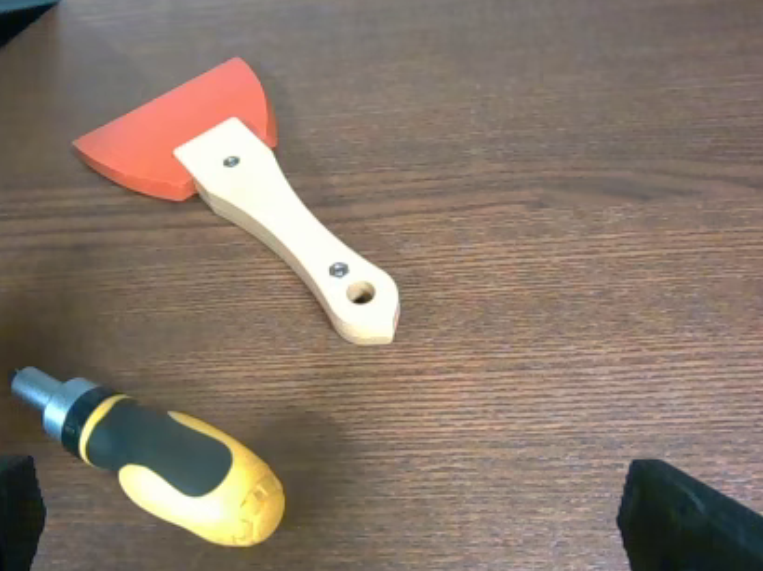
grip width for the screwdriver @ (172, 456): 25 mm.
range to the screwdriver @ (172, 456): 174 mm.
